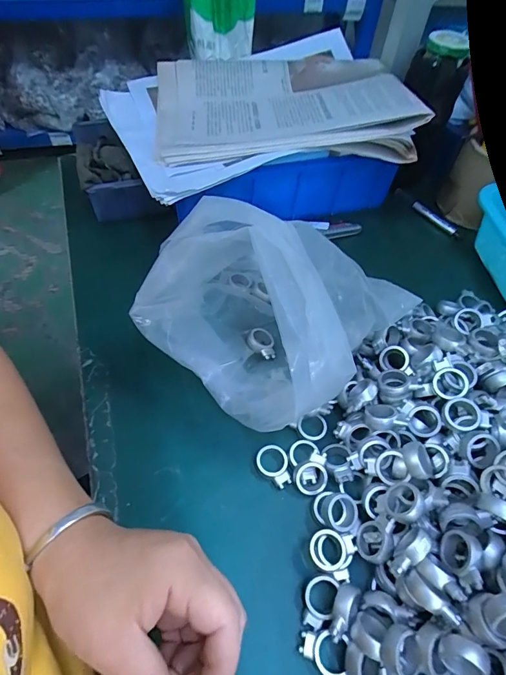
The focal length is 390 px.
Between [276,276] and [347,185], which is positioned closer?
[276,276]

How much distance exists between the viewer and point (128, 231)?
489 mm

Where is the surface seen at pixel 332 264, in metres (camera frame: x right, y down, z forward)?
(0.059, -0.054, 0.286)

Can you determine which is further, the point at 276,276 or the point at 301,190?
the point at 301,190

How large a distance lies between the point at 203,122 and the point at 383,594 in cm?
45.3

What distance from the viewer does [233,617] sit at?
18.9 centimetres

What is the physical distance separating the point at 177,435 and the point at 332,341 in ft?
0.515

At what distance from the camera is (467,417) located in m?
0.297

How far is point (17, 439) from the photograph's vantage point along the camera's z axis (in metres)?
0.238

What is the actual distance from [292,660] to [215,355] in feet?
0.716

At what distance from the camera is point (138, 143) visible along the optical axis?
1.392 feet

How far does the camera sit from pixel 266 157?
1.250 ft

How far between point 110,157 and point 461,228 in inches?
16.99

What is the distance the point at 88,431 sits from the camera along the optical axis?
0.327 m

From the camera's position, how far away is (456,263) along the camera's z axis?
18.51 inches

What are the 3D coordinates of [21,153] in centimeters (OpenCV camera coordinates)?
(-122.1, -97.2, 204.4)

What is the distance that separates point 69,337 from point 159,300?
3.687 ft

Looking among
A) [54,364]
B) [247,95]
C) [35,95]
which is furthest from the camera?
[35,95]

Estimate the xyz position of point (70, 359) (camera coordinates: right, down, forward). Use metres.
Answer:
(-0.589, 0.070, 1.248)

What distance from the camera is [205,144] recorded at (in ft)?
1.284

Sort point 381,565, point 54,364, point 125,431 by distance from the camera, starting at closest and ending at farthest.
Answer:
point 381,565 < point 125,431 < point 54,364

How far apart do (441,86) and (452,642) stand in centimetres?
49.1

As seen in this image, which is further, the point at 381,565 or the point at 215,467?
the point at 215,467
